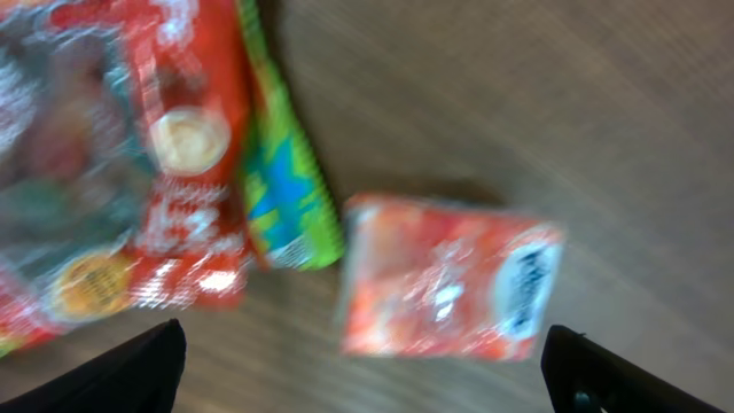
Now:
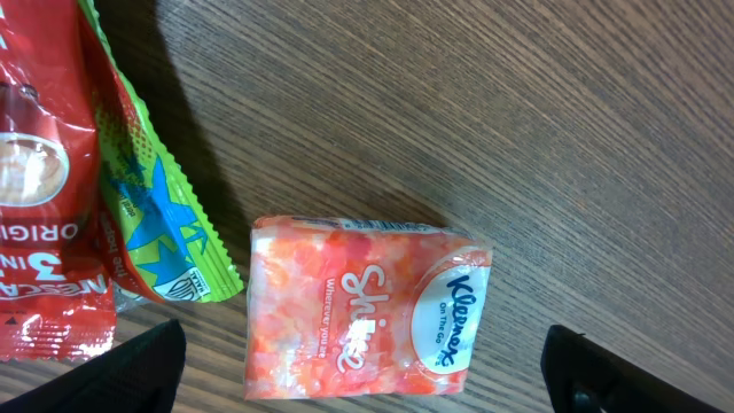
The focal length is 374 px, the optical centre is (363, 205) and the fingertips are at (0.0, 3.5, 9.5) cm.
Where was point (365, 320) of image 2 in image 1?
[451, 287]
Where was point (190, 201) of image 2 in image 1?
[309, 176]
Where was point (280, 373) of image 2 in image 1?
[377, 329]
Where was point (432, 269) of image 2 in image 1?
[509, 244]
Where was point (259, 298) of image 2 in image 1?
[362, 263]
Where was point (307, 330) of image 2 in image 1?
[402, 293]
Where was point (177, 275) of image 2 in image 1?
[287, 242]
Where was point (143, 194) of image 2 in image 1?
[271, 170]
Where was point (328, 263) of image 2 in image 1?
[422, 234]
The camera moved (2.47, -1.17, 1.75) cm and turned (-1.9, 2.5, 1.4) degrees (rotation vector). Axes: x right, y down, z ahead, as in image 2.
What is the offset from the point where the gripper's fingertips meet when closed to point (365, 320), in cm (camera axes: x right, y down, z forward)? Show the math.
In image 1: (451, 287)
Lens distortion: small
With the camera's turn undone = (451, 287) rotated by (1.9, -2.5, -1.4) degrees = (435, 271)
Disparity in x = 435 - 365 = 70 px
Pixels from centre = 435 - 363 = 72 px
Depth = (focal length × move right - pixels from centre × move ahead) / disparity = (374 × 2.47 - 72 × 1.75) / 70 = (923.78 - 126) / 70 = 797.78 / 70 = 11.4 cm
Right of the camera = (x - centre x) × depth / focal length = (365 - 363) × 11.4 / 374 = 0.1 cm
Down from the camera = (y - centre y) × depth / focal length = (320 - 205) × 11.4 / 374 = 3.5 cm
Offset = (right, down, depth) - fingertips = (0.1, 3.5, 11.4) - (0.0, 3.5, 9.5) = (0.1, 0.0, 1.9) cm
Is that point where the fingertips would close? no
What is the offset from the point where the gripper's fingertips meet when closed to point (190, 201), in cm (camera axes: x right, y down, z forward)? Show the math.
In image 1: (309, 176)
Lens distortion: small
With the camera's turn undone = (309, 176) rotated by (1.9, -2.5, -1.4) degrees = (291, 165)
Disparity in x = 291 - 190 = 101 px
Pixels from centre = 291 - 363 = -72 px
Depth = (focal length × move right - pixels from centre × move ahead) / disparity = (374 × 2.47 - (-72) × 1.75) / 101 = (923.78 - (-126)) / 101 = 1049.78 / 101 = 10.4 cm
Right of the camera = (x - centre x) × depth / focal length = (190 - 363) × 10.4 / 374 = -4.8 cm
Down from the camera = (y - centre y) × depth / focal length = (201 - 205) × 10.4 / 374 = -0.1 cm
Offset = (right, down, depth) - fingertips = (-4.8, -0.1, 10.4) - (0.0, 3.5, 9.5) = (-4.8, -3.6, 0.9) cm
Is that point where the fingertips would close? no
